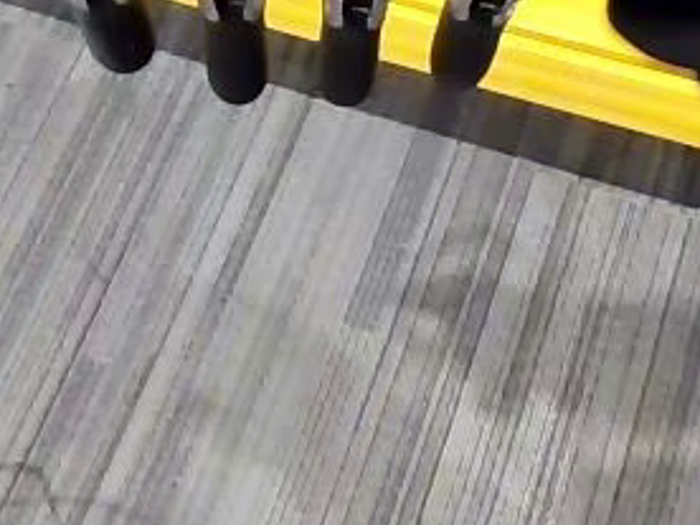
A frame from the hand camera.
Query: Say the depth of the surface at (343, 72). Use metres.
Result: 0.174
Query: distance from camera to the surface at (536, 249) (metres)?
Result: 0.650
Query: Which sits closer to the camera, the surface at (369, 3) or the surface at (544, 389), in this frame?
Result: surface at (369, 3)
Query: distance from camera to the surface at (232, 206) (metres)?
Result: 0.685
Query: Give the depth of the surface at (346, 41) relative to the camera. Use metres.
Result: 0.161
